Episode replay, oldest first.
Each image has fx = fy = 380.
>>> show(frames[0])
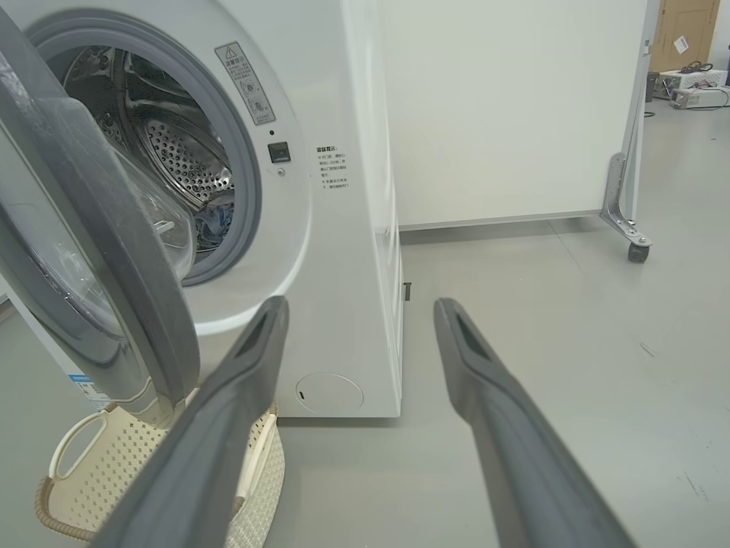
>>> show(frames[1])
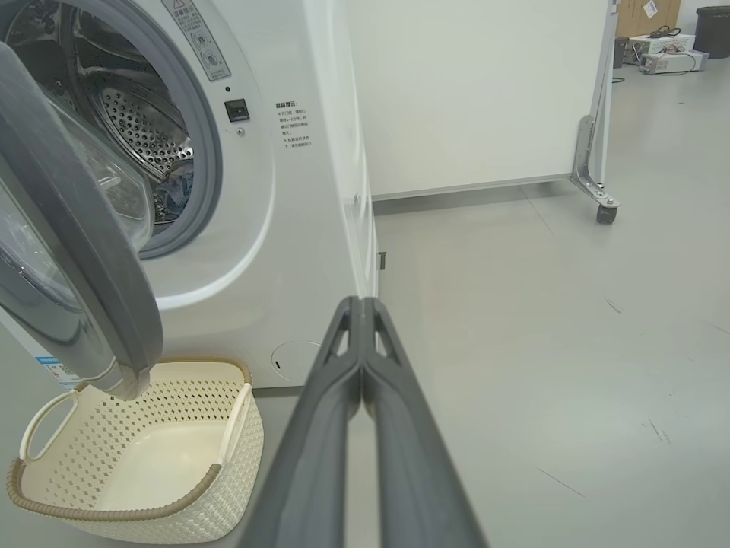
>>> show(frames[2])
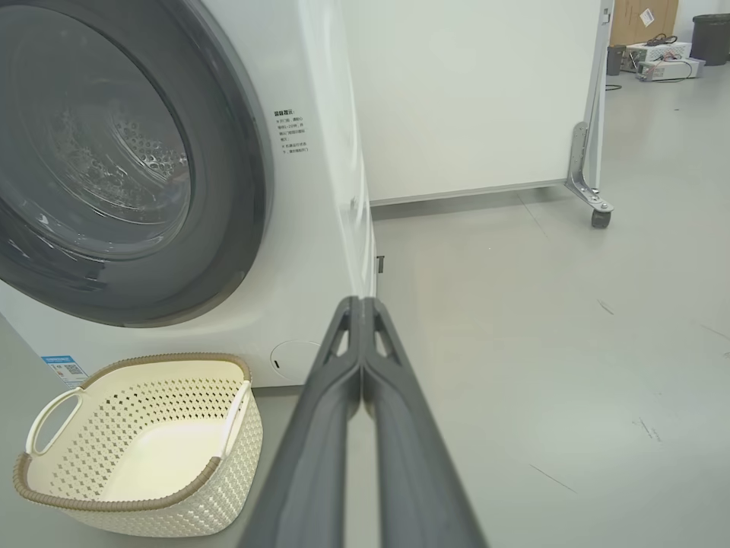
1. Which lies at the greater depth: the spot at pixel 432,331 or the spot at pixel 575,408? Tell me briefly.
The spot at pixel 432,331, it's more distant.
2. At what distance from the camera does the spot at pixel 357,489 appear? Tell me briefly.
About 0.510 meters.
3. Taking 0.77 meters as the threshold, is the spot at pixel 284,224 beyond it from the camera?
No.
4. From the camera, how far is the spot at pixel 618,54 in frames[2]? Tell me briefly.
Approximately 2.551 meters.
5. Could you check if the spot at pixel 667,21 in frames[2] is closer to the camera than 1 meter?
No.
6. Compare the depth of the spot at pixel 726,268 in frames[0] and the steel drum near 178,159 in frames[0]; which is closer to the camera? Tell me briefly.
The steel drum near 178,159 in frames[0].
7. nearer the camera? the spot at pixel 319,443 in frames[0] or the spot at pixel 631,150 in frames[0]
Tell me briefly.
It looks like the spot at pixel 319,443 in frames[0] is nearer.
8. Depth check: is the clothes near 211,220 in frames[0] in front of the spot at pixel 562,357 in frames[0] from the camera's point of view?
Yes.
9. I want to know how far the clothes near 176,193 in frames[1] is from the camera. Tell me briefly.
The depth is 0.597 meters.
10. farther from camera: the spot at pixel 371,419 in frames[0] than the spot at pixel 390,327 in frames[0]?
Yes.
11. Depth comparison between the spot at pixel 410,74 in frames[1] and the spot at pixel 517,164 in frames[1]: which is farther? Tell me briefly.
The spot at pixel 517,164 in frames[1], it's more distant.
